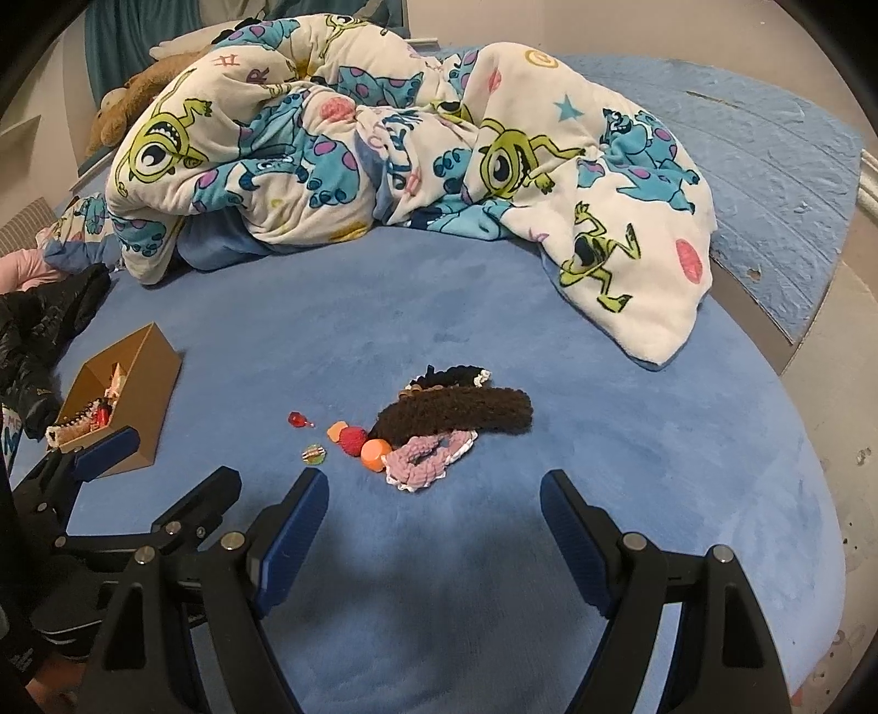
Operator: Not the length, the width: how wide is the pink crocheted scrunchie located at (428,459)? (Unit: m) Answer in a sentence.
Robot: From the image, the width of the pink crocheted scrunchie located at (428,459) is estimated at 0.038 m.
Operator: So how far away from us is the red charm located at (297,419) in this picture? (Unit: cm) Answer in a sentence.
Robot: The red charm located at (297,419) sits 29.7 cm from the camera.
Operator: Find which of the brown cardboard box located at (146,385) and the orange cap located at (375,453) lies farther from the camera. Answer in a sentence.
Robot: Depth comparison of the brown cardboard box located at (146,385) and the orange cap located at (375,453): the farther is the brown cardboard box.
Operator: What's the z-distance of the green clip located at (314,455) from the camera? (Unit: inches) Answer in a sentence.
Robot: The green clip located at (314,455) is at a depth of 10.7 in.
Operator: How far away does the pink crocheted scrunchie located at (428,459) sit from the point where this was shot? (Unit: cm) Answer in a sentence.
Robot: The pink crocheted scrunchie located at (428,459) lies at roughly 24.5 cm from the camera.
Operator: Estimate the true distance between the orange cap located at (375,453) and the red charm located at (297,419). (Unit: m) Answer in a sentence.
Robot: Taking depth into account, the orange cap located at (375,453) and the red charm located at (297,419) are 0.095 m apart.
